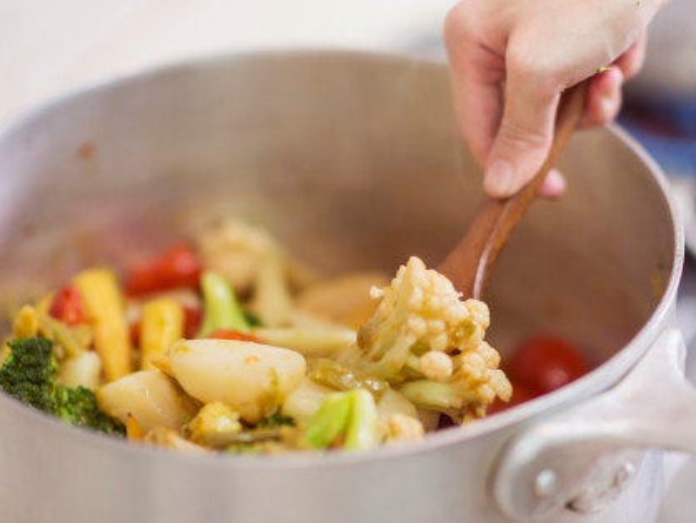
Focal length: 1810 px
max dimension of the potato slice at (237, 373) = 0.039 meters
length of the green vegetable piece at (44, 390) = 0.044 meters
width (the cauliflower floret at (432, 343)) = 0.037 meters
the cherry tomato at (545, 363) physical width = 0.029 meters
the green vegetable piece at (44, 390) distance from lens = 0.575 meters
